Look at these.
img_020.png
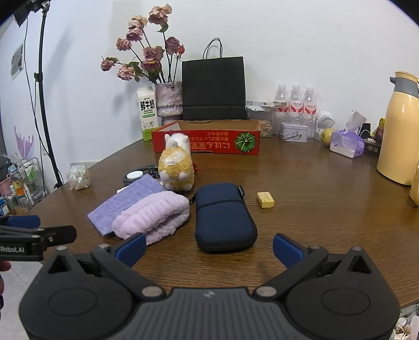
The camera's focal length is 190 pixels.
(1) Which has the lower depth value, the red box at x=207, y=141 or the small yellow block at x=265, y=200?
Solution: the small yellow block
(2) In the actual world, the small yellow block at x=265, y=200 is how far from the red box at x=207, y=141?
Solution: 30.6 cm
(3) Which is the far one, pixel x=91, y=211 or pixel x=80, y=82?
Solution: pixel x=80, y=82
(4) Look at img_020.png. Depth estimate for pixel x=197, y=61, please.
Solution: 64.7 cm
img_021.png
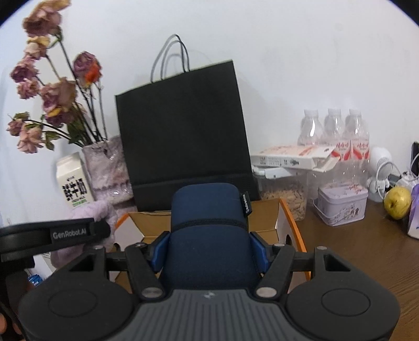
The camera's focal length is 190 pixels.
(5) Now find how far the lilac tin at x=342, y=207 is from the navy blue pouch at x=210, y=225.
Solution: 31.7 cm
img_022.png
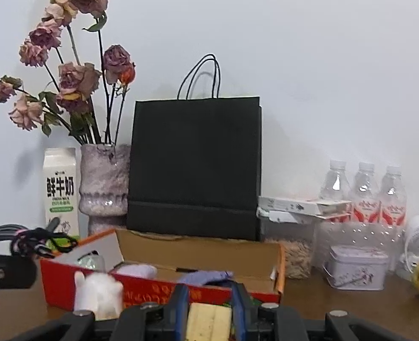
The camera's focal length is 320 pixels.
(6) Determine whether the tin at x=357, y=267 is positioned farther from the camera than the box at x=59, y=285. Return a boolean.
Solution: true
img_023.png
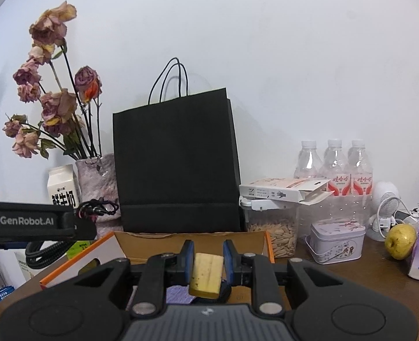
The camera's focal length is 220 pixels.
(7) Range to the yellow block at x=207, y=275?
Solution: 9.6 cm
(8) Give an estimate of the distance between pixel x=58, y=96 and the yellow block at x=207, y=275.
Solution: 42.5 cm
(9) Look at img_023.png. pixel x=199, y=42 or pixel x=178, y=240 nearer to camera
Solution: pixel x=178, y=240
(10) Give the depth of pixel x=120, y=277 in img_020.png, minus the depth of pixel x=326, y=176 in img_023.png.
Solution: -34.9 cm
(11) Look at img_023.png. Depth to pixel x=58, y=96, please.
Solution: 32.9 cm
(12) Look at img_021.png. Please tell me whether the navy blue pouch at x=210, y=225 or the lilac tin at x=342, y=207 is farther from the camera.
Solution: the lilac tin
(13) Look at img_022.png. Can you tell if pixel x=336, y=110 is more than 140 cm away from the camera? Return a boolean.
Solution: false
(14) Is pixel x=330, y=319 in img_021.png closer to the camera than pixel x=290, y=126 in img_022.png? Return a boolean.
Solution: true
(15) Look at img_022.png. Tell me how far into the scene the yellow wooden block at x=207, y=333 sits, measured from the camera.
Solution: 9.4 cm
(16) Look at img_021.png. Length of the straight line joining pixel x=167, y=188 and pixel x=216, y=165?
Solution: 11.0 cm
